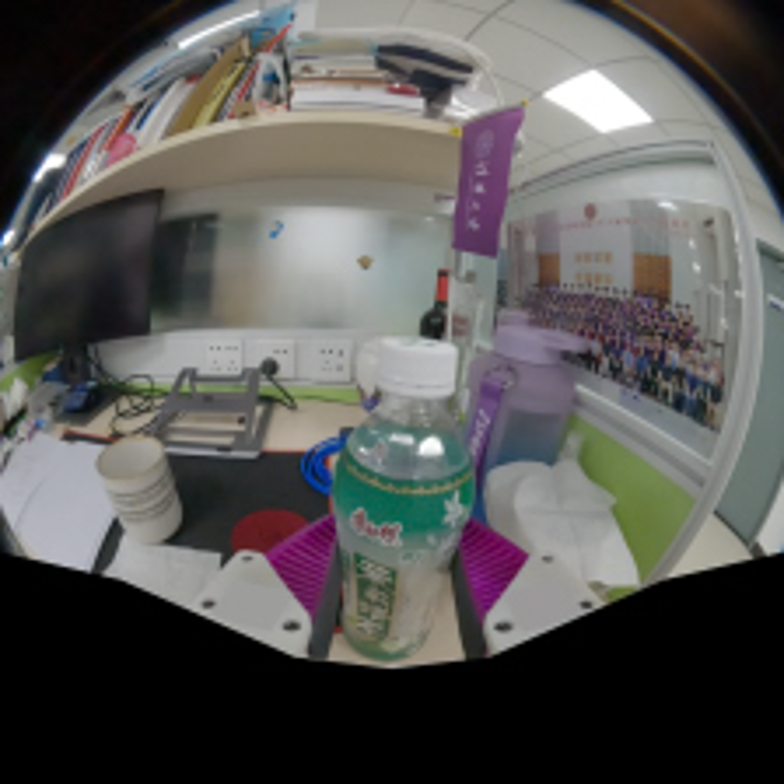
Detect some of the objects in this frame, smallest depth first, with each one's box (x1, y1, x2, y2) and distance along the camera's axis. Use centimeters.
- purple pennant flag: [452, 105, 525, 256]; 25.1 cm
- red round coaster: [231, 511, 308, 553]; 26.7 cm
- blue coiled cable: [301, 434, 346, 494]; 37.1 cm
- gray laptop stand: [154, 368, 273, 458]; 47.6 cm
- dark wine bottle: [420, 270, 448, 340]; 55.2 cm

